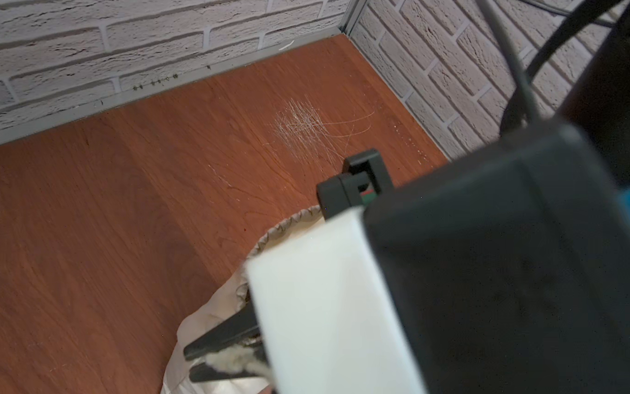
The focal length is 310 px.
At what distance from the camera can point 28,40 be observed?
37.7 centimetres

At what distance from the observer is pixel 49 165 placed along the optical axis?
0.43 meters

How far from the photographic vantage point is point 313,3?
0.71 m

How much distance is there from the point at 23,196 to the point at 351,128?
565mm

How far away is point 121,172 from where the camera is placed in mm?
464

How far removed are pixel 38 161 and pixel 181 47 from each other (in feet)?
0.93

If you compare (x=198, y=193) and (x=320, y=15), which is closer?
(x=198, y=193)

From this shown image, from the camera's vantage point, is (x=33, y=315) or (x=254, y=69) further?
(x=254, y=69)

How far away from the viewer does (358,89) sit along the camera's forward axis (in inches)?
29.15

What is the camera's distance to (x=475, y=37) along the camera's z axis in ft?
2.16

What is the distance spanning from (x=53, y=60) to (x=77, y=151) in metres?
0.12

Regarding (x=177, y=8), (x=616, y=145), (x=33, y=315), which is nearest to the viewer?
(x=616, y=145)

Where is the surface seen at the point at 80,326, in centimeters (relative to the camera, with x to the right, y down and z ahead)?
(-29.1, 15.1, 37.1)

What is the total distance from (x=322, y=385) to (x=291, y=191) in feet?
1.71

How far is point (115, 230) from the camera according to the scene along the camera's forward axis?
1.406ft

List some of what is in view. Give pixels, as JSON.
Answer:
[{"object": "gathered hem", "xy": [289, 223]}]

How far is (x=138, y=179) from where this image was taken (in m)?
0.47

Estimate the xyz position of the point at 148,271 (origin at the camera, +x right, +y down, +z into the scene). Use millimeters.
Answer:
(-233, 97, 424)
